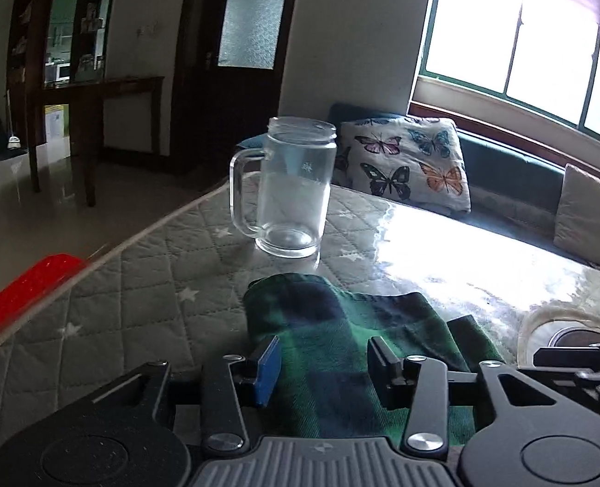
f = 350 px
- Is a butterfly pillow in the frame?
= yep
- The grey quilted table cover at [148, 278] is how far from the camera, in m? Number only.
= 0.32
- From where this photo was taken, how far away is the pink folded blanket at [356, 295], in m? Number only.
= no pink folded blanket in this image
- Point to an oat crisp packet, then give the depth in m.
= not in view
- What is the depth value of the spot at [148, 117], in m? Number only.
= 2.41
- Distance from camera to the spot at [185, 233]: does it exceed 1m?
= nope
